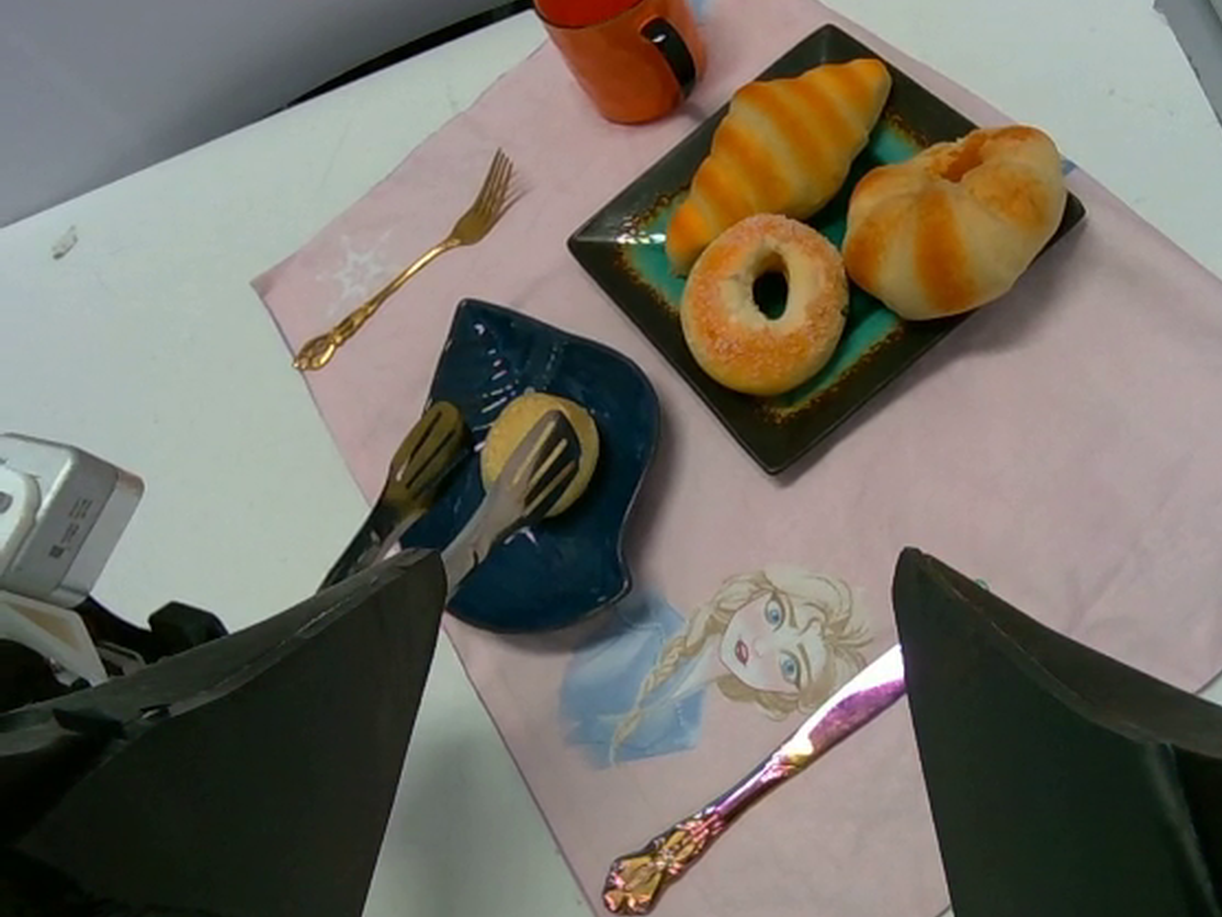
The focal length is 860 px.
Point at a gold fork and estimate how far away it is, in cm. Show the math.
Location: (474, 222)
Edges: (314, 369), (510, 174)
Size in the image = √((510 - 314)² + (369 - 174)²) = 276 px
Real size ≈ 18.6 cm
Distance from the camera = focal length · real size / size in the image = 860 · 18.6 / 276 = 58.0 cm
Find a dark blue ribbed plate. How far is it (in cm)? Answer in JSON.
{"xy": [558, 571], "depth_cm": 43.3}
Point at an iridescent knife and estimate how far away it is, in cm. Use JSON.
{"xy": [641, 874], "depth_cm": 39.6}
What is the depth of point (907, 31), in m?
0.519
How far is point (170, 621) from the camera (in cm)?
26.3
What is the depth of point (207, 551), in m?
0.553
